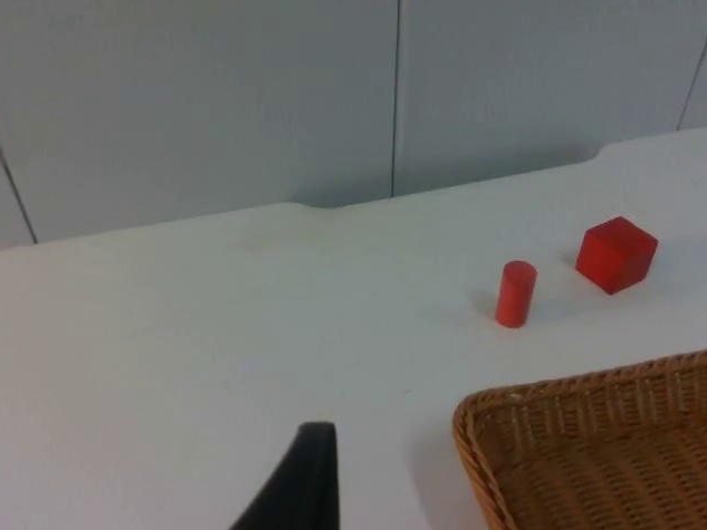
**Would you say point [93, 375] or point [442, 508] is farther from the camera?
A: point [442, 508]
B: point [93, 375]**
B

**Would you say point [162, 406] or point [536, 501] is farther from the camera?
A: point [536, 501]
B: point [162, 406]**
B

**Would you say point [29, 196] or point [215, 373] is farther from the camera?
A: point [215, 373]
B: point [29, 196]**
B

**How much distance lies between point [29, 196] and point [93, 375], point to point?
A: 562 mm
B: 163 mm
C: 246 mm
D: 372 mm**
C

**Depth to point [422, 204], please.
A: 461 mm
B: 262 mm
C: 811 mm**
C

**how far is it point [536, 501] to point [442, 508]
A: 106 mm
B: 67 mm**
B

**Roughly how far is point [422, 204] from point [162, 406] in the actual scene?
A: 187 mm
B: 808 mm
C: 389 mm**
C

